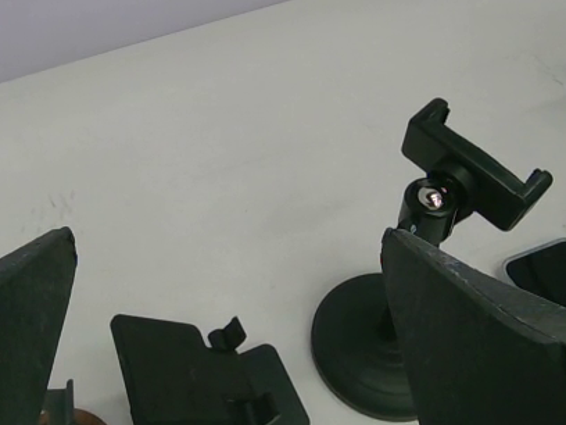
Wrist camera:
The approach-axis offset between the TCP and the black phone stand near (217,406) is 13 millimeters.
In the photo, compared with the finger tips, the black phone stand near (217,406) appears lower.
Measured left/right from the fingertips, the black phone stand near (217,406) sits 8 millimeters to the left.
